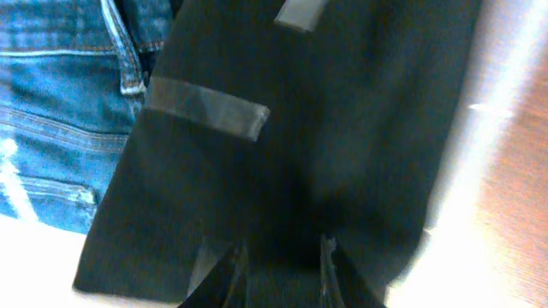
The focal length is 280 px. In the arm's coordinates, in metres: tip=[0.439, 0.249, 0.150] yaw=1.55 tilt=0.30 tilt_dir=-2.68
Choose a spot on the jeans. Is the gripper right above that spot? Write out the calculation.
Jeans: pixel (80, 45)
Going straight down, the gripper lands at: (275, 240)
Error right in the picture ≈ -0.109 m
Error up in the picture ≈ 0.082 m
Picture right, in the arm's axes = (cos(yaw), sin(yaw)) = (cos(1.55), sin(1.55)) = (0.021, 1.000)
Picture up, in the arm's axes = (-sin(yaw), cos(yaw)) = (-1.000, 0.021)
Move = error right · picture right + error up · picture up = -0.109 · (0.021, 1.000) + 0.082 · (-1.000, 0.021) = (-0.084, -0.107) m
Target = tip + move = (0.439, 0.249) + (-0.084, -0.107) = (0.355, 0.142) m
Length of the move = √((-0.084)² + (-0.107)²) = 0.136 m
Lined up (within 0.02 m)? 0.136 ≥ 0.02, so no
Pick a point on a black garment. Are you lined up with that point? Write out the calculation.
Black garment: pixel (354, 81)
Going straight down, the gripper lands at: (275, 240)
Error right in the picture ≈ 0.028 m
Error up in the picture ≈ 0.060 m
Picture right, in the arm's axes = (cos(yaw), sin(yaw)) = (cos(1.55), sin(1.55)) = (0.021, 1.000)
Picture up, in the arm's axes = (-sin(yaw), cos(yaw)) = (-1.000, 0.021)
Move = error right · picture right + error up · picture up = 0.028 · (0.021, 1.000) + 0.060 · (-1.000, 0.021) = (-0.059, 0.029) m
Target = tip + move = (0.439, 0.249) + (-0.059, 0.029) = (0.380, 0.278) m
Length of the move = √((-0.059)² + 0.029²) = 0.066 m
Lined up (within 0.02 m)? 0.066 ≥ 0.02, so no
